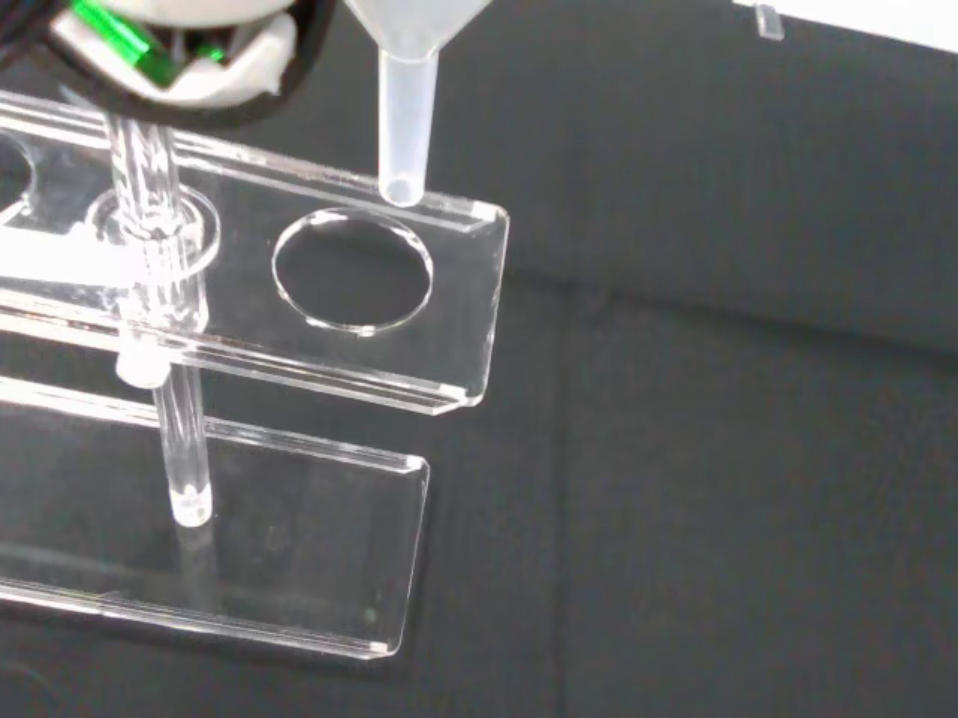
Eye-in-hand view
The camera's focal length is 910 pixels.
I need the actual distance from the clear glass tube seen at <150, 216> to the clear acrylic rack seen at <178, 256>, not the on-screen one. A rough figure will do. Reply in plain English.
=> They're about 13 millimetres apart.
